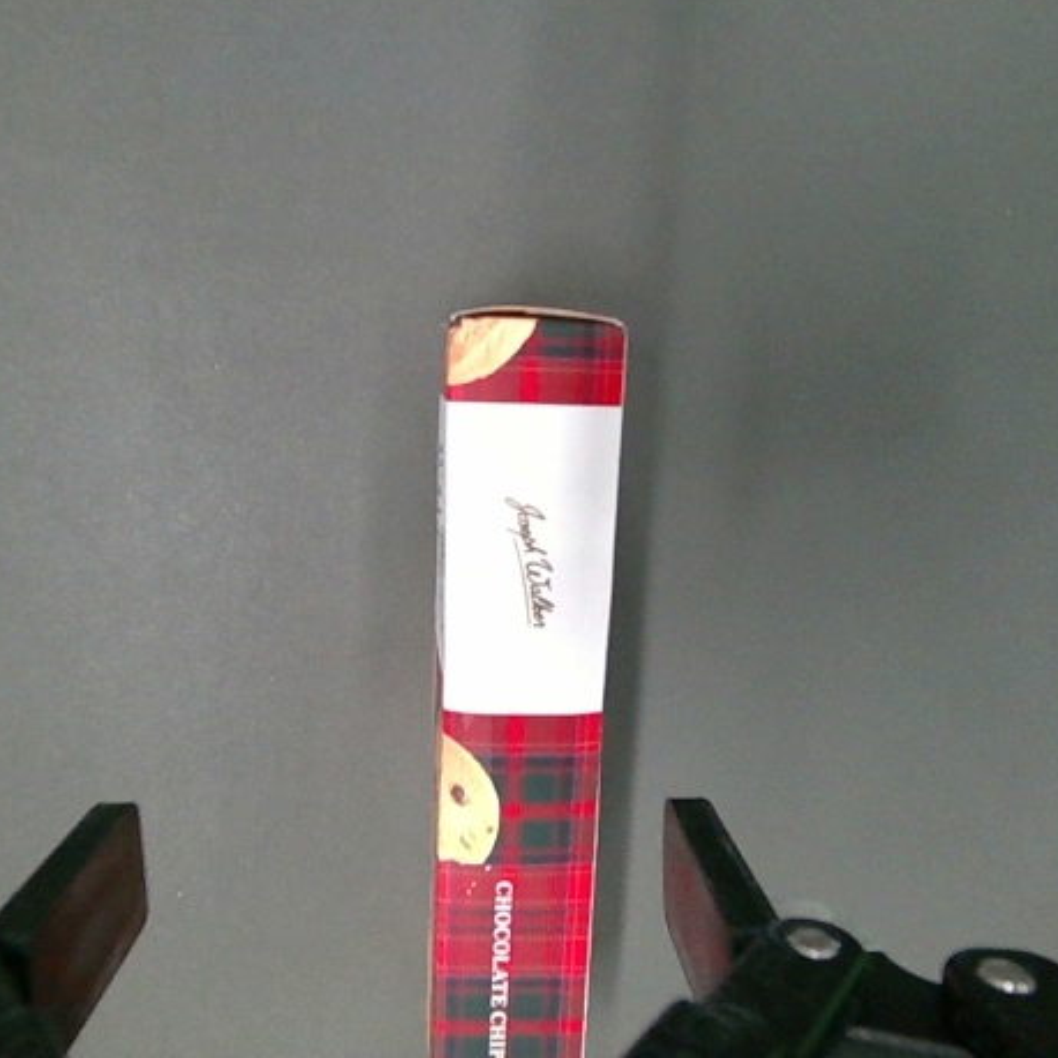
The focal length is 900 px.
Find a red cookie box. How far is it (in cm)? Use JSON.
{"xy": [527, 689], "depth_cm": 20.9}
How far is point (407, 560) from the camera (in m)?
0.287
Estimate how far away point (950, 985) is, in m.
0.095
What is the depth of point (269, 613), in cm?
28.8
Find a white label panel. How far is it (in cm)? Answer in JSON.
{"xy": [523, 557], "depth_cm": 20.4}
